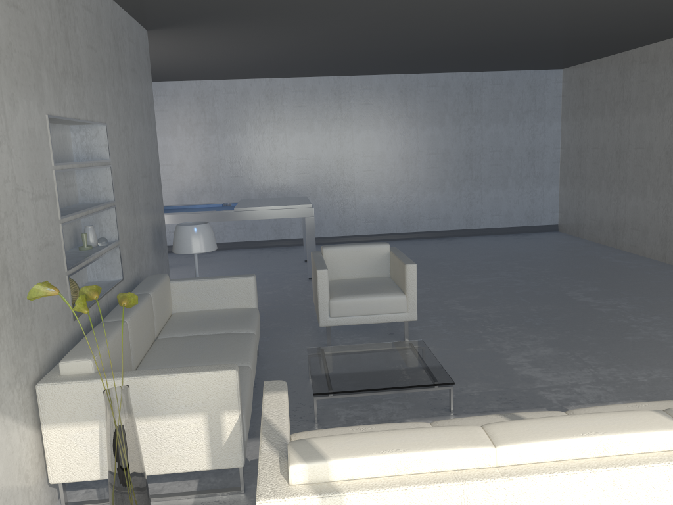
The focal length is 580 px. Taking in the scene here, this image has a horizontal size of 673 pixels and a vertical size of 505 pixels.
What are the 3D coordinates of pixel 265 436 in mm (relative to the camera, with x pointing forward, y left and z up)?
(1827, 221, -576)

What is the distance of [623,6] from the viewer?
4.72m

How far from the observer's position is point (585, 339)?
431 centimetres

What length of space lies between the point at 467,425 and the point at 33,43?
240 cm

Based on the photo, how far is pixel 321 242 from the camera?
354 inches

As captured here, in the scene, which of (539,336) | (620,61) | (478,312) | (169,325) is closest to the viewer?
(169,325)

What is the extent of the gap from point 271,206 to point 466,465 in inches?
201

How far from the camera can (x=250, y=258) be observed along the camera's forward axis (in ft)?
26.7

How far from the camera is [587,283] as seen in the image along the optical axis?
594 cm

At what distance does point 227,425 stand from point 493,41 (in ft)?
16.9

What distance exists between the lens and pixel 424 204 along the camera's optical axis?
9054 mm

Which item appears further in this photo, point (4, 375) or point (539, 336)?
point (539, 336)

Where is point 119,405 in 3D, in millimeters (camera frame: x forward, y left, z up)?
(2064, 769, -541)

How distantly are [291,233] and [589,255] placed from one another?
421cm

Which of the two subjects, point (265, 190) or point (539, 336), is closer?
point (539, 336)

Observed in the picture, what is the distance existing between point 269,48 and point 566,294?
12.7 ft

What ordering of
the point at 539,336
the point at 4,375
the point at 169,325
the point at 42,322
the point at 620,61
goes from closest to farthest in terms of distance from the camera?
the point at 4,375, the point at 42,322, the point at 169,325, the point at 539,336, the point at 620,61

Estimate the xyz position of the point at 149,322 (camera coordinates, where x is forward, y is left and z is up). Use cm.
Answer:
(339, 109, -41)

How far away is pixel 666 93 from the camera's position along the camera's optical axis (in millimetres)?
6550

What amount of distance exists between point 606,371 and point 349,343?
1769 millimetres

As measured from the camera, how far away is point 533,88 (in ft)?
29.2

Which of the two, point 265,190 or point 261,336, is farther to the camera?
point 265,190

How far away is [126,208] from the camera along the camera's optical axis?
12.9 feet
